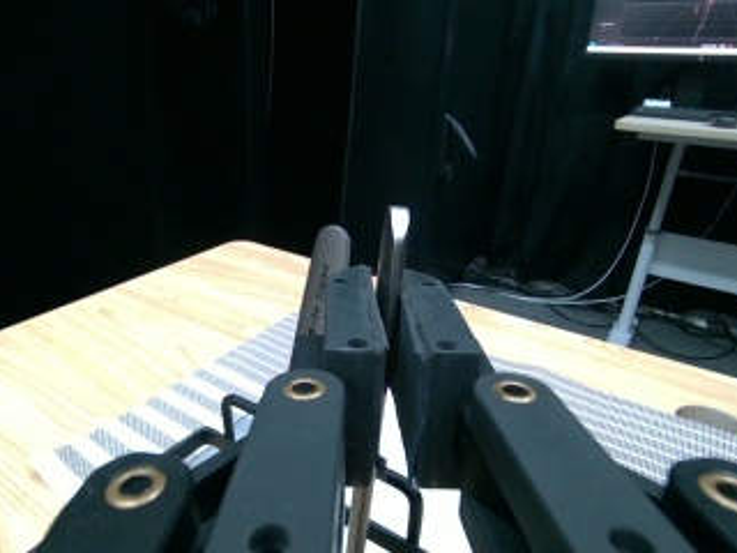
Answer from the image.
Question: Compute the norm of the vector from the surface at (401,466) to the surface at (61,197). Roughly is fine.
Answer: ~46 inches

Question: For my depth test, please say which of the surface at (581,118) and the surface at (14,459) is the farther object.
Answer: The surface at (581,118), by depth.

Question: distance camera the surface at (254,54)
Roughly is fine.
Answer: The camera is 54 inches from the surface at (254,54).

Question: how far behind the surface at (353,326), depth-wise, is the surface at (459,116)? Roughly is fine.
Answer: 61 inches farther.

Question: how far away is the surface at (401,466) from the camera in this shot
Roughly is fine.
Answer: 12 inches, roughly.

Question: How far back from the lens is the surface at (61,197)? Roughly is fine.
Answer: It's roughly 45 inches from the lens.

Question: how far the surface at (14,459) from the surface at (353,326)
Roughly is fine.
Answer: About 13 inches, straight-line.

